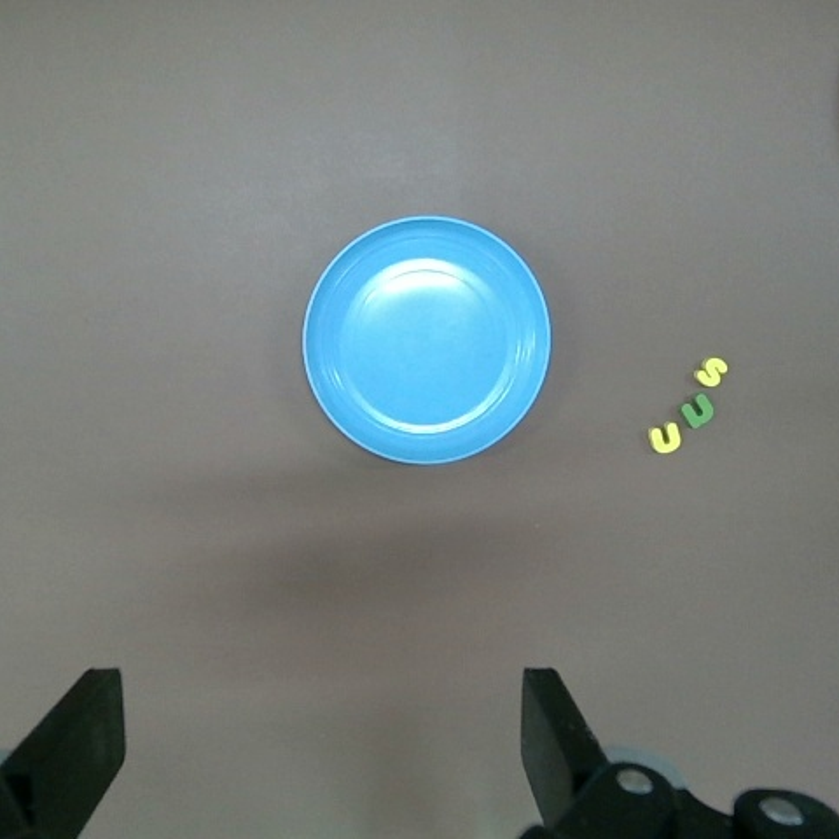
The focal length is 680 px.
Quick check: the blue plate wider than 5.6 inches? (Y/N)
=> Y
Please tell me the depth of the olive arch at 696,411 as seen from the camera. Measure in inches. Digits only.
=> 22.6
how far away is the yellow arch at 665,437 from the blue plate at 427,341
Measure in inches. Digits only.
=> 8.7
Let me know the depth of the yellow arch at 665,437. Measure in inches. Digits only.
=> 22.8
